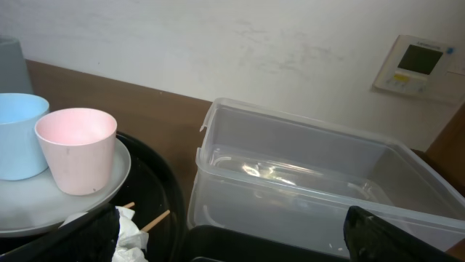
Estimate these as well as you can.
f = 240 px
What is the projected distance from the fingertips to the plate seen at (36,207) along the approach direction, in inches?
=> 4.9 inches
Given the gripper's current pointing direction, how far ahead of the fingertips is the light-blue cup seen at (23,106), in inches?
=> 7.9 inches
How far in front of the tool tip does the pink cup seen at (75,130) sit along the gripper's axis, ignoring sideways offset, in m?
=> 0.184 meters
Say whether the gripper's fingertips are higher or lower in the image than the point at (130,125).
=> Lower
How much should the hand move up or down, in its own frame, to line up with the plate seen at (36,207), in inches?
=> Down: 4.4 inches
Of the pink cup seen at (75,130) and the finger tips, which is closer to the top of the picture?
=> The pink cup seen at (75,130)
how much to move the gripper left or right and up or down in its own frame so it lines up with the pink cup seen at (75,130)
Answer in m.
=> Left: 0.189 meters, then down: 0.047 meters
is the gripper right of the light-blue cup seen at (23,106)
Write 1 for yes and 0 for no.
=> 1
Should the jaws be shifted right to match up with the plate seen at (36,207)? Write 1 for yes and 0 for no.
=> 0
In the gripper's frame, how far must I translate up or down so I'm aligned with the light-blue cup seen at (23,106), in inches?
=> Down: 0.8 inches
